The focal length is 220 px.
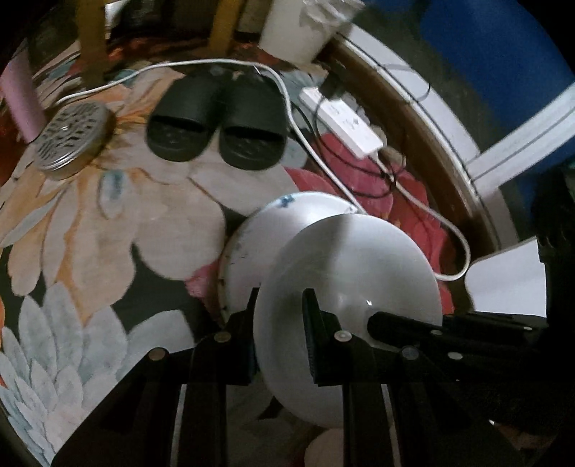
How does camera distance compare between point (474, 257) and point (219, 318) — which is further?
point (474, 257)

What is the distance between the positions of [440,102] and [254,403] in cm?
66.5

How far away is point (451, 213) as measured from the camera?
0.420 m

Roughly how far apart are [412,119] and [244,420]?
638 mm

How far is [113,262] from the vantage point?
0.185m

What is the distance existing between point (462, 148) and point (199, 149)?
21.50 inches

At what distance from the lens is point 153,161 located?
0.238 meters

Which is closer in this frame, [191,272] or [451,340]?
[451,340]

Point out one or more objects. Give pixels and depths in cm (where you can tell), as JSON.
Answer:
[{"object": "strainer", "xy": [72, 137]}, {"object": "cable", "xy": [291, 120]}, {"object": "power strip", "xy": [345, 122], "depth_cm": 36.4}, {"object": "plain bowl", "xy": [352, 273], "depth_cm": 13.3}, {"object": "rug", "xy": [90, 223]}]

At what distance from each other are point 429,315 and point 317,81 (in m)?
0.548

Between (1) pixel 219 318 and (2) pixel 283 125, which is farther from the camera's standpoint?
(2) pixel 283 125

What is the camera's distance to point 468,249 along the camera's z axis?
268 mm

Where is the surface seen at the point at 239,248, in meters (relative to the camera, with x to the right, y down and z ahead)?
(-0.042, 0.008, 0.193)

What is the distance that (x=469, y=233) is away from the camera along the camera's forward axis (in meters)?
0.395

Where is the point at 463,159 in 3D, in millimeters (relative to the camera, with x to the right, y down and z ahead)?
(419, -189, 370)

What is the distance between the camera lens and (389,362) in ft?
0.205

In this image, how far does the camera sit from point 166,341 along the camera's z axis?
0.183 m

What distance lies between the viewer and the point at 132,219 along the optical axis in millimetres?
208
